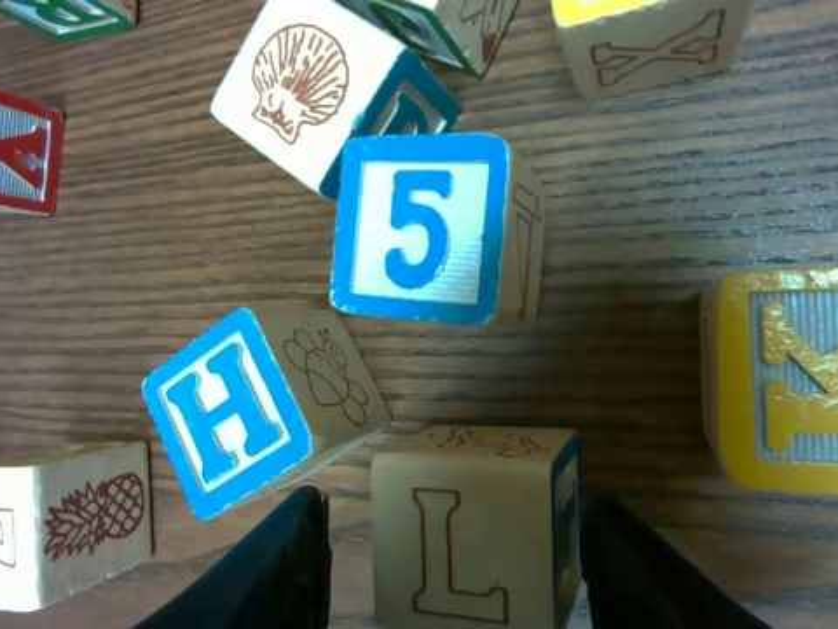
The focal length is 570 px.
Input: If the camera rolled a full turn around its lens axis, which side of the image would the pineapple cube at 37,512 be on, right or left?
Options: left | right
Output: left
Input: If the pineapple cube at 37,512 and the shell cube at 304,88 traded places, would the shell cube at 304,88 then be on the right or left of the pineapple cube at 37,512 in the photo?
Options: right | left
Output: left
